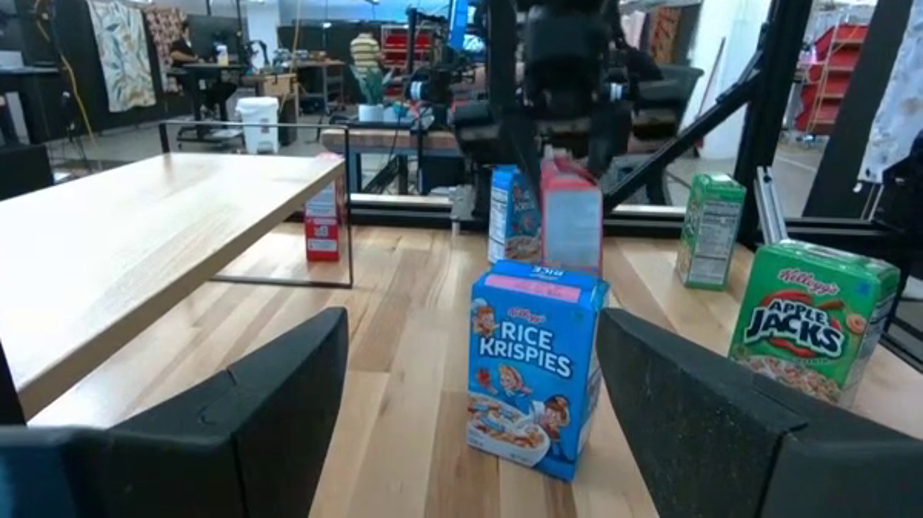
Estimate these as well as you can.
Along the tool's pointing axis, how far past the tip is the blue box near [534, 371]?
A: 11.0cm
B: 15.5cm

B

Along the tool's pointing axis, how far past the tip is the green cereal box near [819, 300]?
A: 14.4cm
B: 20.4cm
C: 40.9cm
D: 28.9cm

B

wrist cam: the blue box near [534, 371] above or below the jaws' center line, how far
A: down: 11.5cm
B: up: 11.5cm

A

Looking at the image, does the blue box near [534, 371] sit to the right of the end effector?
A: Yes
B: No

A

